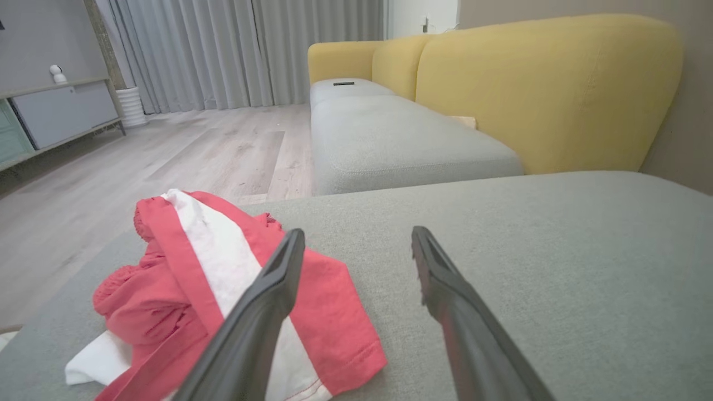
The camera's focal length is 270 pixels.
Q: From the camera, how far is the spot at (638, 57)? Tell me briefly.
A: 57.5 cm or so.
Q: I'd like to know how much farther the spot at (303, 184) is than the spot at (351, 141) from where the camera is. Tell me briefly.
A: 58.7 cm more distance.
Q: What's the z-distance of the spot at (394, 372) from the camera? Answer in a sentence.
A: The depth is 20.9 cm.
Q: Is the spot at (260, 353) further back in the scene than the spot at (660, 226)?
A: No.
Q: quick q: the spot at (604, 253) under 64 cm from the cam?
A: Yes.
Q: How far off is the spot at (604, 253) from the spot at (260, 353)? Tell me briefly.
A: Approximately 39.6 cm.
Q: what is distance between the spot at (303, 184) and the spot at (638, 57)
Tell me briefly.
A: Looks like 124.9 cm.
